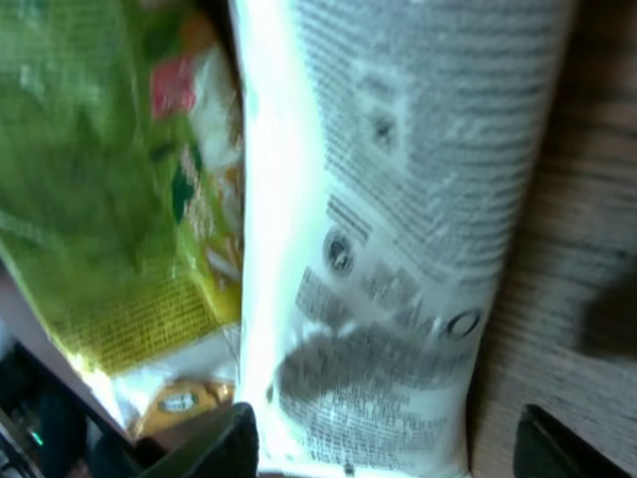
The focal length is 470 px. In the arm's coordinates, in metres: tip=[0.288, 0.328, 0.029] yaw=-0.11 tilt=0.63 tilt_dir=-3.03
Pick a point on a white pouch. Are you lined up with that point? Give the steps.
White pouch: pixel (345, 173)
Going straight down, the gripper lands at: (416, 392)
Error right in the picture ≈ -0.014 m
Error up in the picture ≈ 0.050 m
Picture right, in the arm's axes = (cos(yaw), sin(yaw)) = (cos(-0.11), sin(-0.11)) = (0.994, -0.110)
Picture up, in the arm's axes = (-sin(yaw), cos(yaw)) = (0.110, 0.994)
Move = error right * picture right + error up * picture up = -0.014 * (0.994, -0.110) + 0.050 * (0.110, 0.994) = (-0.008, 0.051) m
Target = tip + move = (0.288, 0.328) + (-0.008, 0.051) = (0.280, 0.379) m
Distance to move = sqrt((-0.008)^2 + 0.051^2) = 0.052 m
Lined up (within 0.02 m)? 0.052 >= 0.02, so no
